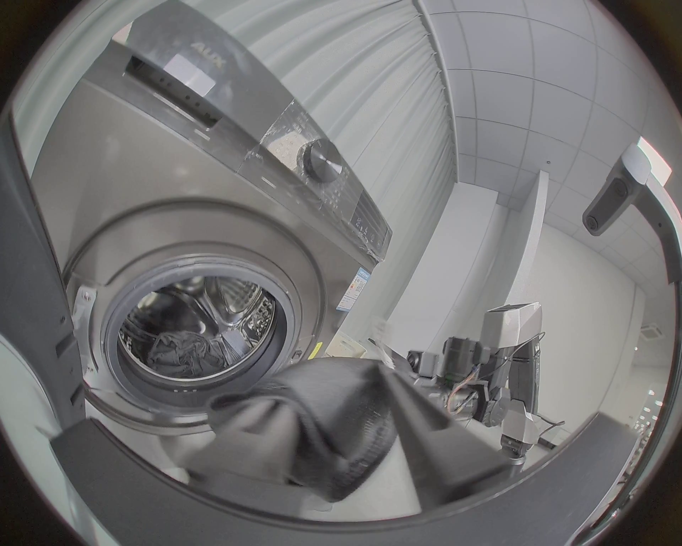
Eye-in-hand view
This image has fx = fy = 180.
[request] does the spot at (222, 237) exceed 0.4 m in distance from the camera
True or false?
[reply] False
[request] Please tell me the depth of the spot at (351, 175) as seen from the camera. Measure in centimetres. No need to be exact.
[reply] 28 cm
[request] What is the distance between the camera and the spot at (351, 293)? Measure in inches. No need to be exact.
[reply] 17 in
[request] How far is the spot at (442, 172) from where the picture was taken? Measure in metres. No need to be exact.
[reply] 1.97 m
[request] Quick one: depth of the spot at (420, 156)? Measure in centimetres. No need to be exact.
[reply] 143 cm
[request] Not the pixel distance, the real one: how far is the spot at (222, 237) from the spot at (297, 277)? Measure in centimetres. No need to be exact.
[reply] 14 cm
